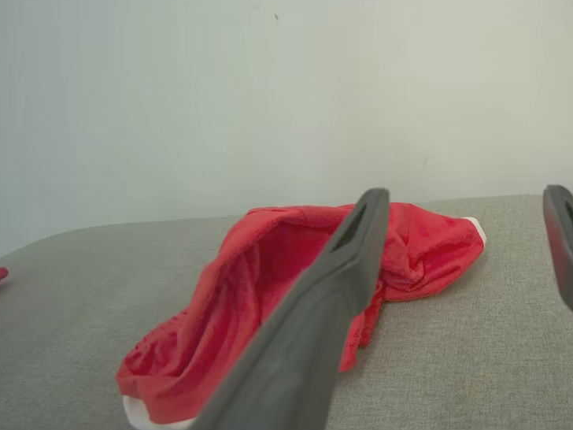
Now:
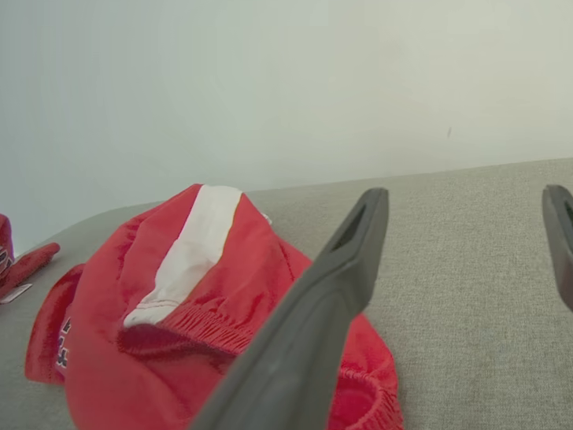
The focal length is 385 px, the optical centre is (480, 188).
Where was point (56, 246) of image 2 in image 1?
[3, 271]
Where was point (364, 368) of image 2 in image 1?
hidden
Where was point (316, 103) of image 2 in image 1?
[290, 128]
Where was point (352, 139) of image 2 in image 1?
[325, 165]
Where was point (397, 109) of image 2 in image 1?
[372, 138]
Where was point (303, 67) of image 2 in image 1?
[278, 92]
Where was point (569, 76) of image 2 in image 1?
[542, 113]
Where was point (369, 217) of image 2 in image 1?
on the gripper
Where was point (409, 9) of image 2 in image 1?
[388, 42]
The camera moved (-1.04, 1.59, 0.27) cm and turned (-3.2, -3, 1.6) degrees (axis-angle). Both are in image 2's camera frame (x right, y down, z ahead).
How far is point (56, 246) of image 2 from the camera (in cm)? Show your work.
In image 1: (3, 271)
Lens distortion: too large to triangulate
Estimated depth ≈ 43.3 cm
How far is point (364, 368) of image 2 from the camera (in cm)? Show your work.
In image 1: hidden, so can't triangulate
Estimated depth ≈ 20.7 cm
